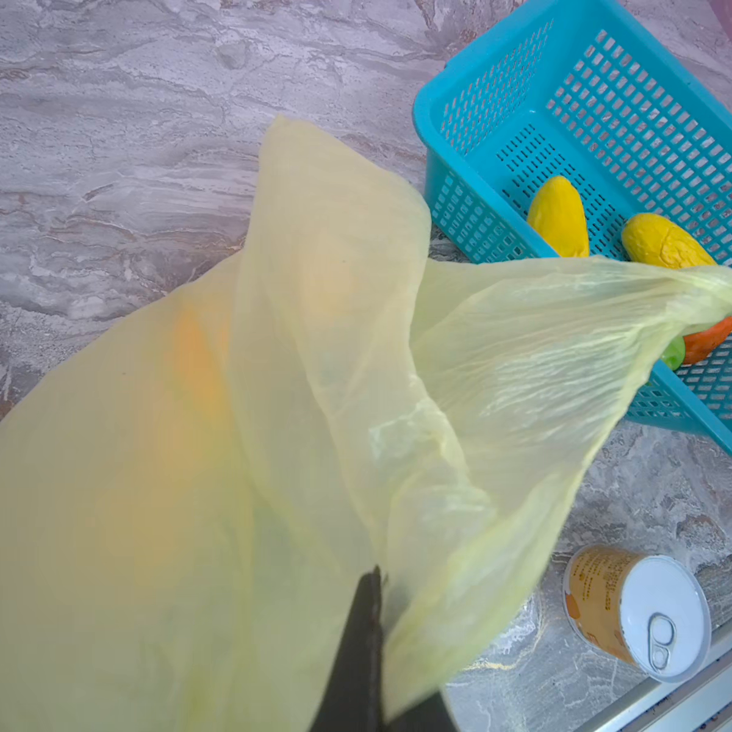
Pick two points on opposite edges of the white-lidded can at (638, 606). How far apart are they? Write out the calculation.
Real size ~ 7.6 cm
Edges: (612, 655), (666, 556)
Apparent size = sqrt((666 - 612)**2 + (655 - 556)**2) = 113 px
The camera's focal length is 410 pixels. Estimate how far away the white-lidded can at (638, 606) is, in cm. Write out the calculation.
Depth = focal length * real size / apparent size = 410 * 7.6 / 113 = 27.6 cm
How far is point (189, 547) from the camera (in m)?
0.270
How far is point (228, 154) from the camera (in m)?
0.367
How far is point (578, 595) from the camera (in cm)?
31.9
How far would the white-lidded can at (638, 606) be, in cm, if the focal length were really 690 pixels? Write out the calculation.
Depth = focal length * real size / apparent size = 690 * 7.6 / 113 = 46.4 cm
